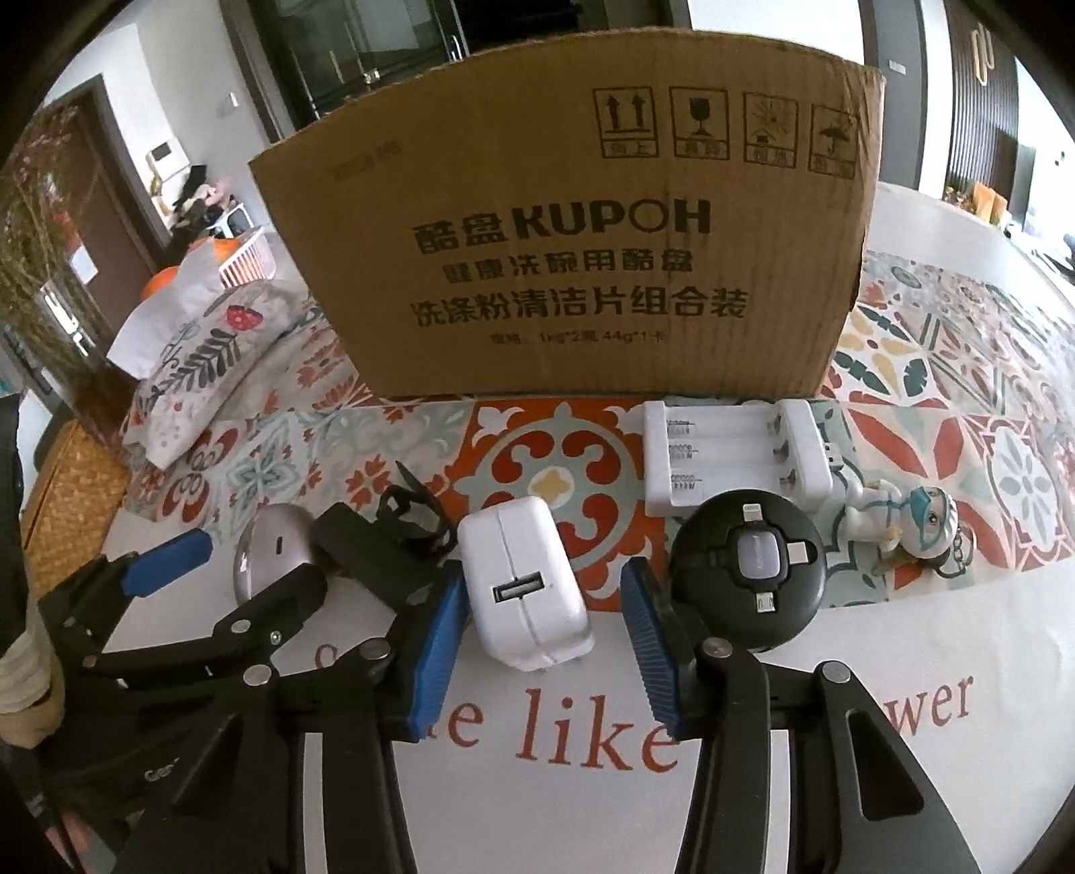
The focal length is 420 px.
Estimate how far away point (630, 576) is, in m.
0.11
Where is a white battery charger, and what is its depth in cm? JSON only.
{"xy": [528, 605], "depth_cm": 9.8}
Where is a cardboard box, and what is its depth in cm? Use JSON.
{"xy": [632, 210], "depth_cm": 11.2}
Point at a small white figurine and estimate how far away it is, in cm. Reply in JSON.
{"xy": [882, 520], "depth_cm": 11.2}
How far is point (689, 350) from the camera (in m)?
0.16
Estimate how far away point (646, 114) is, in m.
0.08
